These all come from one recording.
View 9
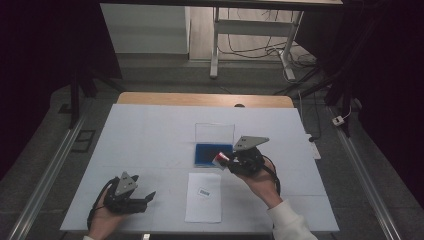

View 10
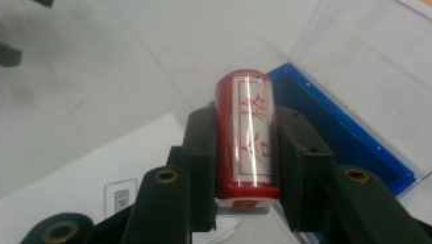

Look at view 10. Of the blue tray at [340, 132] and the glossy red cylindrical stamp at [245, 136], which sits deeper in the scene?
blue tray
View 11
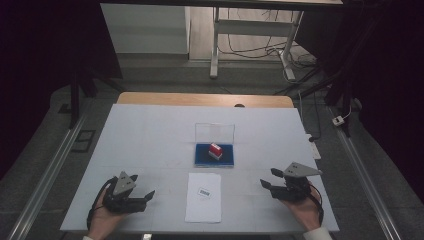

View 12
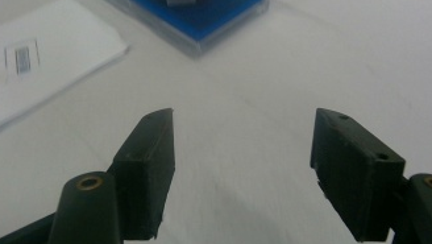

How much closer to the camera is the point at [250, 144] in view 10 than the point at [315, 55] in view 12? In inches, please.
5.1
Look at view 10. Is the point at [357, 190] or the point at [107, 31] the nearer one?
point at [357, 190]
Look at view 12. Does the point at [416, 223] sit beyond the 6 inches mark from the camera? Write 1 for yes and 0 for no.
0
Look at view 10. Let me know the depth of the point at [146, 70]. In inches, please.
10.9
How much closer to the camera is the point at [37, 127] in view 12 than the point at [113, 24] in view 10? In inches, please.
5.2
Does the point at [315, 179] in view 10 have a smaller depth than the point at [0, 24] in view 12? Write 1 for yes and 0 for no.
1
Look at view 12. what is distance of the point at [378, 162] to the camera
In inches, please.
2.7
